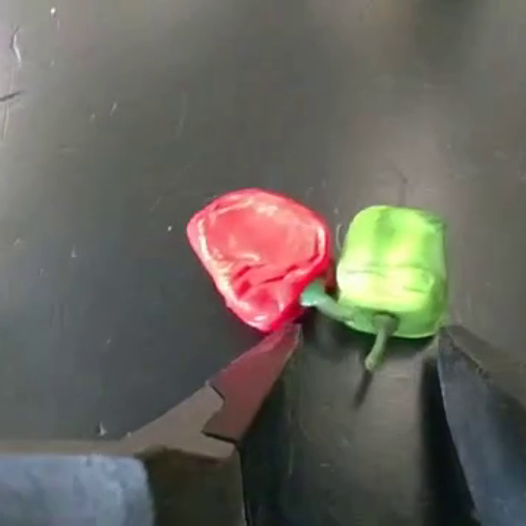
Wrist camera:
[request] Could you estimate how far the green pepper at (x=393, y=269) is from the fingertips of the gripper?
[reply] 19 millimetres
